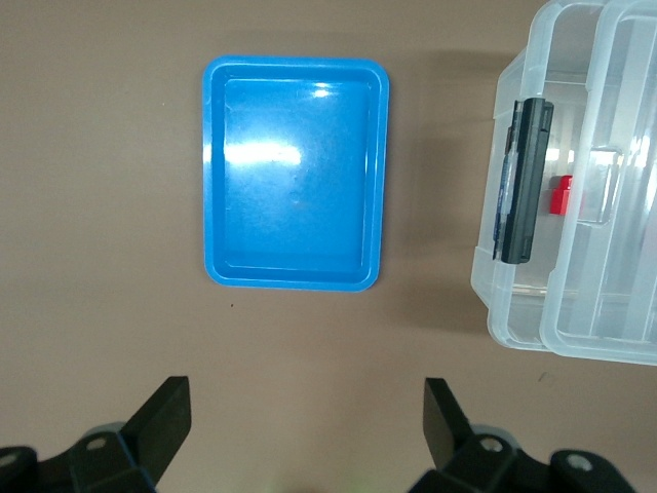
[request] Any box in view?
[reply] yes
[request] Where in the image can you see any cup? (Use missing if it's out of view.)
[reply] missing
